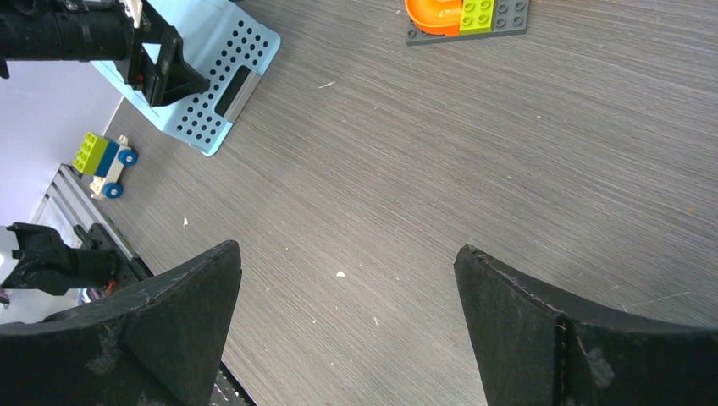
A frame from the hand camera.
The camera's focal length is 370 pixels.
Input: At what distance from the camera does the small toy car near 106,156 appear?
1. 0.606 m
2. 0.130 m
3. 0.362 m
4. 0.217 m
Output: 1
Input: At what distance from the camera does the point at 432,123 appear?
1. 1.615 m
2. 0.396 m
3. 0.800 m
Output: 2
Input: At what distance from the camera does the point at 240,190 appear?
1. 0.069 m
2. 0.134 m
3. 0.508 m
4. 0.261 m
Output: 3
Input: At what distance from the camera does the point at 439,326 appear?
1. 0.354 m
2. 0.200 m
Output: 1
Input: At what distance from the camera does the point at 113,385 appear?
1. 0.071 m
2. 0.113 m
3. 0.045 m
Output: 1
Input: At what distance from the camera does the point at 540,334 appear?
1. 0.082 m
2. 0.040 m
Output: 1
